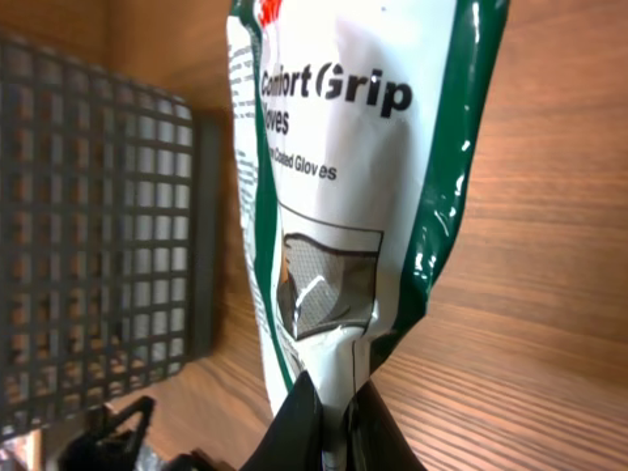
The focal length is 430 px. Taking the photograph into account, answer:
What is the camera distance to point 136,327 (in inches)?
18.47

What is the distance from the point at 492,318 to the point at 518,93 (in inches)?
5.95

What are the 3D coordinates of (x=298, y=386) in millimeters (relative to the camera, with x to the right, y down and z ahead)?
(-3, 29, 81)

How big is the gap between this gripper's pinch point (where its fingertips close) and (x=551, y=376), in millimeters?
223

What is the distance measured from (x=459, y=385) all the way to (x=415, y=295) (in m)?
0.256

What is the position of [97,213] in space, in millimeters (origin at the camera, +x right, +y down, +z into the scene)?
(-213, -21, 427)

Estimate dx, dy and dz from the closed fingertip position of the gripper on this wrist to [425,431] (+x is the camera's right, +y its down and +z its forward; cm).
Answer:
(8.2, 11.6, 22.8)

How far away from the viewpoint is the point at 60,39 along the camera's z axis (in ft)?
2.552

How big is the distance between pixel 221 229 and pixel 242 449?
0.262 metres

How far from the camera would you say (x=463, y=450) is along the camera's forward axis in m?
0.300

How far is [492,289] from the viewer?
0.932 ft

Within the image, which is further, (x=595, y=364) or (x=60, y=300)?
(x=60, y=300)

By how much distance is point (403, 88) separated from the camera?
0.232ft

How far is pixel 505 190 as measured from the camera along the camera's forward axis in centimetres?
27.7

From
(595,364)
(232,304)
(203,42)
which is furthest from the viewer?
(203,42)

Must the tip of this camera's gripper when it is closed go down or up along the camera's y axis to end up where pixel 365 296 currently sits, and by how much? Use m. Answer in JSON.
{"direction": "up", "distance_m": 0.023}

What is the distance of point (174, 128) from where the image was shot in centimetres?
48.6

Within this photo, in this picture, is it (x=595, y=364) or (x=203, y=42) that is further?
(x=203, y=42)

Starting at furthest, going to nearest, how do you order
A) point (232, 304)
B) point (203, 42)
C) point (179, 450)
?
point (179, 450) > point (203, 42) > point (232, 304)

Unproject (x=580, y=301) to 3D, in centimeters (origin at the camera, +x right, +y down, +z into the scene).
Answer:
(16.0, 4.0, 24.5)

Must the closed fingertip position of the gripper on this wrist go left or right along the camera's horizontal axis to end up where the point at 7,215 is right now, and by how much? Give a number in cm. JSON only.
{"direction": "left", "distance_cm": 26.5}

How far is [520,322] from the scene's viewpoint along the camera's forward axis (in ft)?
0.888

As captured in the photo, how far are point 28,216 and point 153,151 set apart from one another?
0.450 ft

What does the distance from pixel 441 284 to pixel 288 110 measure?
0.261 meters

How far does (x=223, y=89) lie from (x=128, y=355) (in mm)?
324

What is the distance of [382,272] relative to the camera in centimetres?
7.8

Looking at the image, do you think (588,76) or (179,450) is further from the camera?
(179,450)
